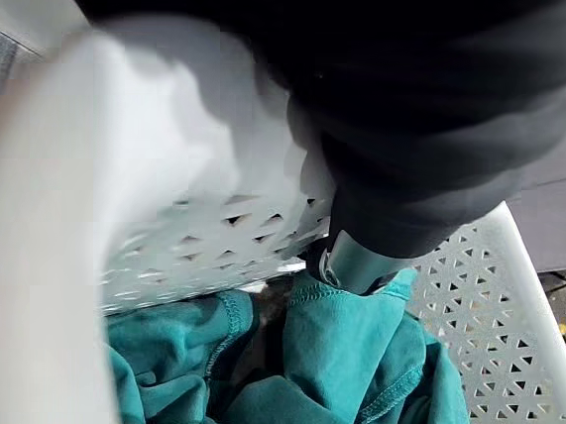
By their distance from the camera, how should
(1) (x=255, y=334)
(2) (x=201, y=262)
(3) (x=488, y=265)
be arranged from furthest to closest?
(3) (x=488, y=265) > (1) (x=255, y=334) > (2) (x=201, y=262)

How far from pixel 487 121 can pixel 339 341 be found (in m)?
0.111

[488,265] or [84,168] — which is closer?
[84,168]

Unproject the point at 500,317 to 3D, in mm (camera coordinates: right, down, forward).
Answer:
(147, 72, 198)

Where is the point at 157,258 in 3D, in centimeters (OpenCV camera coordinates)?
(-3.3, 1.2, 8.0)

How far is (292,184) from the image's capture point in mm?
68

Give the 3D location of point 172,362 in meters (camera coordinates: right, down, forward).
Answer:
(-0.050, 0.069, 0.137)

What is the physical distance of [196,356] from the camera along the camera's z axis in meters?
0.146

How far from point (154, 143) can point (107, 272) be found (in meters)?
0.043

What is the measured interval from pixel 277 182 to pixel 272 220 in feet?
0.053

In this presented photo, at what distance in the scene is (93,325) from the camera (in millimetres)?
45

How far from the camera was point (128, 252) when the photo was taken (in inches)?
2.70

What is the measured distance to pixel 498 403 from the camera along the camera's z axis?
0.623 ft

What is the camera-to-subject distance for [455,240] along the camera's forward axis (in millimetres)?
216

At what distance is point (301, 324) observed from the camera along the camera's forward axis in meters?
0.136

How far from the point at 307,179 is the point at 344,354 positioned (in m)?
0.096

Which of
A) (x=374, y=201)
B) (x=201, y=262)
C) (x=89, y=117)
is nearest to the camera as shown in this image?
(x=89, y=117)

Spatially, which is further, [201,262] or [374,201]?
[201,262]

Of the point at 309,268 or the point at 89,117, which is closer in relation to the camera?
the point at 89,117

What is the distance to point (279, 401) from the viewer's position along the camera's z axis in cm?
12.4

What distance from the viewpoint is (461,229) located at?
21.3 centimetres

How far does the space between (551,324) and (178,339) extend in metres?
0.219

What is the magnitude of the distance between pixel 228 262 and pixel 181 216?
0.045 m
